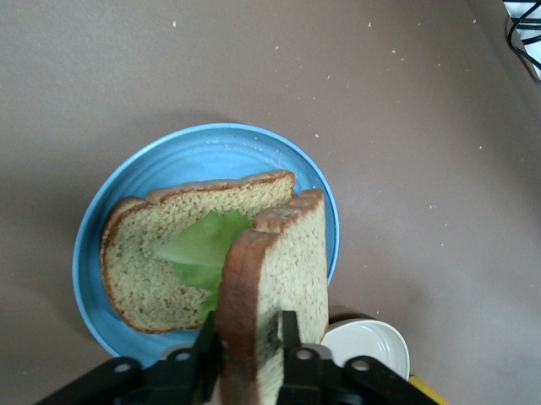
If we only count the gripper's forward direction, how far is the blue plate at (204, 155) from the fingertips? Roughly is fine. Reply in plain English.
Estimated 76 mm.
Determine the lateral and vertical displacement of the end effector required to align it with the top bread slice at (275, 294) in the tool frame. Roughly is fine. Reply in plain English.
Correction is 12 mm to the right and 26 mm up.
Figure out whether the blue plate at (204, 155) lies left or right of the hand. Reply in plain English.
Left, as far as I can tell.
